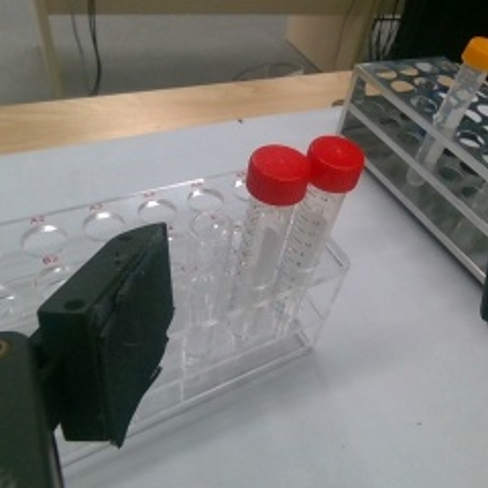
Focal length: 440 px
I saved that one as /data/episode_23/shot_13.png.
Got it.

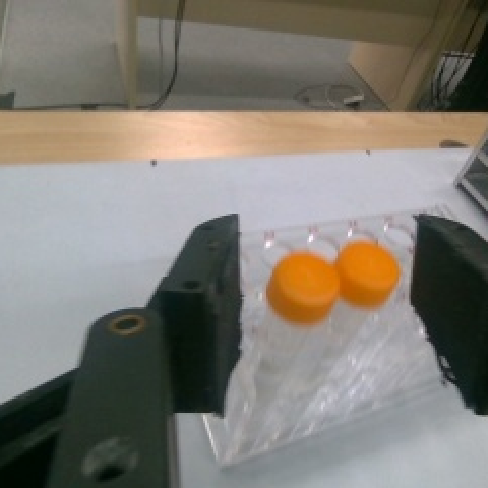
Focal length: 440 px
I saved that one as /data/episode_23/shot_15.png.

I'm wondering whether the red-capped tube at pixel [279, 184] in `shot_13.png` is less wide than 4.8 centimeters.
Yes.
